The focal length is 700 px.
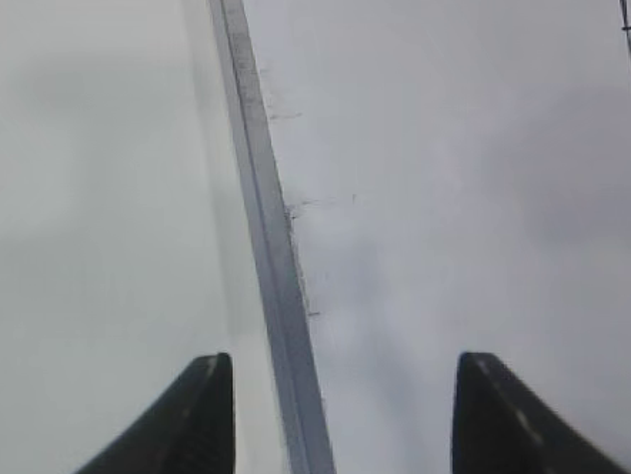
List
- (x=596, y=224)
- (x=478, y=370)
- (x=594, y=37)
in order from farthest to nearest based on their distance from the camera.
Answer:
(x=594, y=37), (x=596, y=224), (x=478, y=370)

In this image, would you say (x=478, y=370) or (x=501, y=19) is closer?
(x=478, y=370)

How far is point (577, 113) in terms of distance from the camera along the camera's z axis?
33.6 centimetres

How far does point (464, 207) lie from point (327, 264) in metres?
0.068

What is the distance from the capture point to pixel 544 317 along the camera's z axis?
29.6cm

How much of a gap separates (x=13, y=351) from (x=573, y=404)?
9.04 inches

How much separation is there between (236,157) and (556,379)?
172 millimetres

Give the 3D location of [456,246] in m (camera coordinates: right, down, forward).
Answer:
(0.062, 0.004, 0.310)

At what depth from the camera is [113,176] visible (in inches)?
13.02

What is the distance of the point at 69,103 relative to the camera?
34.8 centimetres

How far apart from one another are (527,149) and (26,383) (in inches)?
9.55

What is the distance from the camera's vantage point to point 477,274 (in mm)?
304

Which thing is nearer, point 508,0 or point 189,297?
point 189,297

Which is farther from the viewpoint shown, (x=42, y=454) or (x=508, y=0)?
(x=508, y=0)

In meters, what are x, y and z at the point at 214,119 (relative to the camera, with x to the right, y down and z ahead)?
(-0.049, -0.057, 0.342)

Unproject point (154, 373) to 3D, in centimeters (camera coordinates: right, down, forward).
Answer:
(-6.6, 5.6, 29.3)

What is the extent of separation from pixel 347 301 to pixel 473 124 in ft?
0.354

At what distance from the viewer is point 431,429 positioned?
279mm

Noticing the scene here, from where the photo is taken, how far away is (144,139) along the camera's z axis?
0.339 meters

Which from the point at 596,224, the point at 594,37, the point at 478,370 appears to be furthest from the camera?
the point at 594,37

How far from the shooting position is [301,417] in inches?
11.13

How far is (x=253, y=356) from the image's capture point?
29.4 centimetres
